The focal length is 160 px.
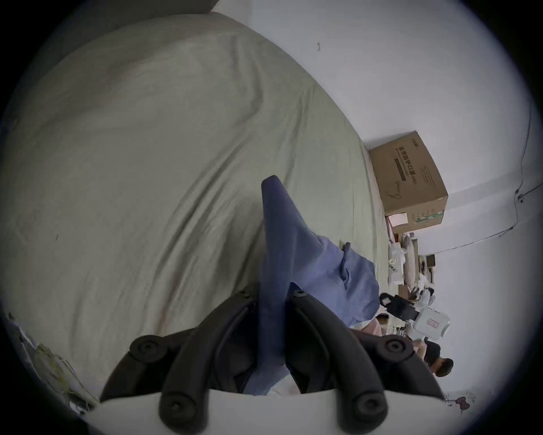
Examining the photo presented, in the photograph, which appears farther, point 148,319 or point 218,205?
point 218,205

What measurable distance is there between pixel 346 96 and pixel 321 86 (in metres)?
0.18

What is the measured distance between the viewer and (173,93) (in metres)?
0.14

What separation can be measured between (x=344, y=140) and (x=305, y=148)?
40.2cm

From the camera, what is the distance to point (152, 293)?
97mm

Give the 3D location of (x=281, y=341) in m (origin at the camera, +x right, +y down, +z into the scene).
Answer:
(0.006, 0.074, 0.078)

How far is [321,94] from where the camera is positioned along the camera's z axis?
626mm

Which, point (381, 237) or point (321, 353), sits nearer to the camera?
point (321, 353)

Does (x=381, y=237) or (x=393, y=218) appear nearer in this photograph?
(x=381, y=237)

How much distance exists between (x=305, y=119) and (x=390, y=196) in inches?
36.17

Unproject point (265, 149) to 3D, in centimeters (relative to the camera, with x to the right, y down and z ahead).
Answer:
(-0.9, -10.2, 22.5)

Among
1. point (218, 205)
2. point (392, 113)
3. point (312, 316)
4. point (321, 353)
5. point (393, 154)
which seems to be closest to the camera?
point (321, 353)

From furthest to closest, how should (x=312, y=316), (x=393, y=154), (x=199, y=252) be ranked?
(x=393, y=154) → (x=199, y=252) → (x=312, y=316)

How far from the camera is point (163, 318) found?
0.10 metres

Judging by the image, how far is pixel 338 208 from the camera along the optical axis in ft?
1.15

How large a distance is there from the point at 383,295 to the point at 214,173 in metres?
0.47

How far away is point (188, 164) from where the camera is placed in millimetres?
143

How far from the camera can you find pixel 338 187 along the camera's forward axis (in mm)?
381

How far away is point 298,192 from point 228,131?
0.461 feet

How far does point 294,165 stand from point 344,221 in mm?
190

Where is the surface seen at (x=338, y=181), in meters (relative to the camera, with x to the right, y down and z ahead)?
(0.176, -0.096, 0.393)

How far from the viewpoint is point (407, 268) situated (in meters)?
1.05

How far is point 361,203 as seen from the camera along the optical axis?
0.51 m
